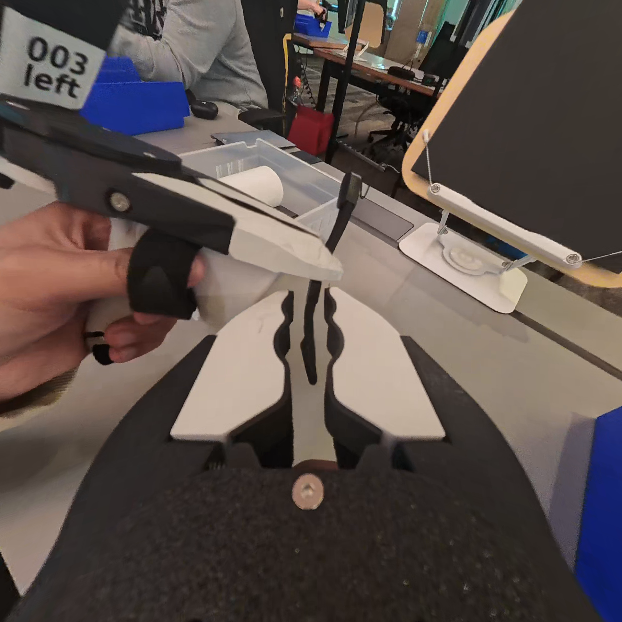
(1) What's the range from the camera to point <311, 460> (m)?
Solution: 0.251 m
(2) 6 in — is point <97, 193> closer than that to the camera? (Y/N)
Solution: Y
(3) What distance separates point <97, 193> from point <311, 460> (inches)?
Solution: 10.1 in
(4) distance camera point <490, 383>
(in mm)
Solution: 345 mm
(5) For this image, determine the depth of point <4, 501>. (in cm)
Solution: 19.9 cm
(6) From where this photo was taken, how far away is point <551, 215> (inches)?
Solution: 12.9 in
